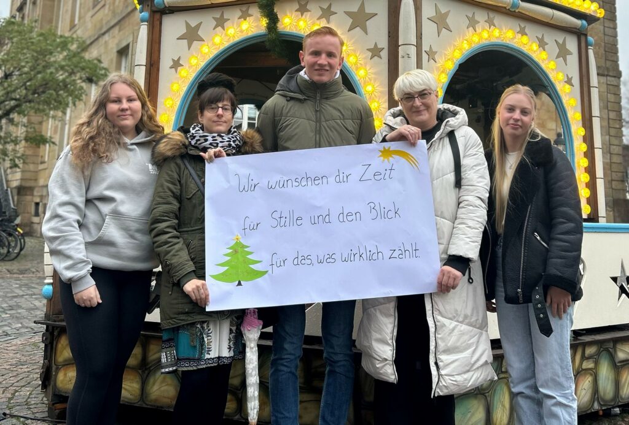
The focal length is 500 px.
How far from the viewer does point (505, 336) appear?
259 centimetres

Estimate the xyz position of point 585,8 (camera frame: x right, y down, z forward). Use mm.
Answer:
(2931, -2211, 5449)

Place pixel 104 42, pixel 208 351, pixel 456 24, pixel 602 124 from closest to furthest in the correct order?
pixel 208 351 → pixel 456 24 → pixel 602 124 → pixel 104 42

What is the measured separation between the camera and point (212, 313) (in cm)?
239

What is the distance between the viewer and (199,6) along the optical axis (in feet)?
16.4

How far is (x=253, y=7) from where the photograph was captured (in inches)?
195

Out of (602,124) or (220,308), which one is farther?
(602,124)

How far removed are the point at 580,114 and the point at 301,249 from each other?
174 inches

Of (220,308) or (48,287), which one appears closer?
(220,308)

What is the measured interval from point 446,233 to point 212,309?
1.20 metres

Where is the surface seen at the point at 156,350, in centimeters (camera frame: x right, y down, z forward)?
(-114, 100, 365)

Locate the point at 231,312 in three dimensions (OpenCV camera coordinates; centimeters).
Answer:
(-40, 49, 247)

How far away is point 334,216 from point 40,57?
16.6 m

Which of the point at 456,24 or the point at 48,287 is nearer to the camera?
the point at 48,287

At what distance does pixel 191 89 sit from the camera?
5051 millimetres

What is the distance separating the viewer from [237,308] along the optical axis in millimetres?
2463

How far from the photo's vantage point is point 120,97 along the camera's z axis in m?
2.54

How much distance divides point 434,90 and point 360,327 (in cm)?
130

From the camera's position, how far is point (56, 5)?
22938mm

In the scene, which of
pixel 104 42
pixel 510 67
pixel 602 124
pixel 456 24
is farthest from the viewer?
pixel 104 42

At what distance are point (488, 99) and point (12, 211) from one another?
40.8ft

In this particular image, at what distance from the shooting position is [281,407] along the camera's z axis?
2520 mm

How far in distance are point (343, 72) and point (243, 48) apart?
196 cm
